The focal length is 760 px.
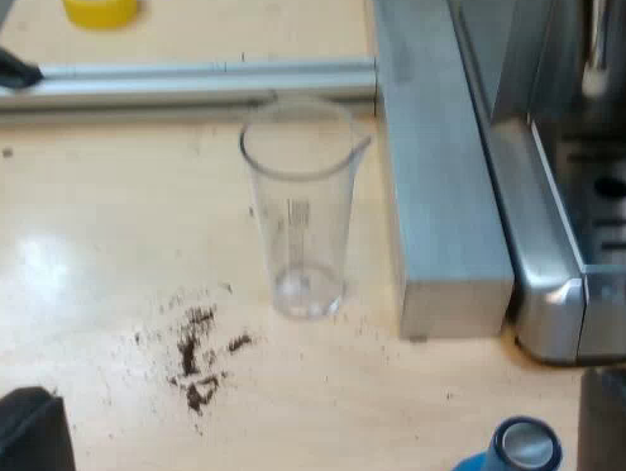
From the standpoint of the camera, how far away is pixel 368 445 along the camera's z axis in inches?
14.02

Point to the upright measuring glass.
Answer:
(299, 207)

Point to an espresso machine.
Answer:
(552, 282)

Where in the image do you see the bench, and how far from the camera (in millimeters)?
(46,270), 433 millimeters

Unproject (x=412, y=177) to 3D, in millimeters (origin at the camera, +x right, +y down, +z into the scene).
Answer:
(53, -31, 408)

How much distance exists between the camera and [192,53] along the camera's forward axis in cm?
56.8

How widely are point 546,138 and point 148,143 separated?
0.249 meters

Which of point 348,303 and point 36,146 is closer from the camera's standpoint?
point 348,303

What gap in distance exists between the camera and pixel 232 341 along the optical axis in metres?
0.397

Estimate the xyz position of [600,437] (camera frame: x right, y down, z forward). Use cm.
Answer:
(4.1, 2.9, 10.9)

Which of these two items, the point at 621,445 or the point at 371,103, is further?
the point at 371,103

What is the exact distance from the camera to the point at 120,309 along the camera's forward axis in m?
0.413

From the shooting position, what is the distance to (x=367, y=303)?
0.413 m

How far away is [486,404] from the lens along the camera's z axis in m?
0.370

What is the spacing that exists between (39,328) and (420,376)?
0.201 m

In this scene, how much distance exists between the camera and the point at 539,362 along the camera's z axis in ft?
1.264

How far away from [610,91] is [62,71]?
0.341 metres

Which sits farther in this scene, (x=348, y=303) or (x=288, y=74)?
(x=288, y=74)

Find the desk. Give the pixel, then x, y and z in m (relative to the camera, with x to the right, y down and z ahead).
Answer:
[84,270], at (-0.129, 0.020, 0.432)

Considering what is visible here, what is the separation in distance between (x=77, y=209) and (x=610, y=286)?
11.89 inches

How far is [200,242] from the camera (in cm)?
44.5
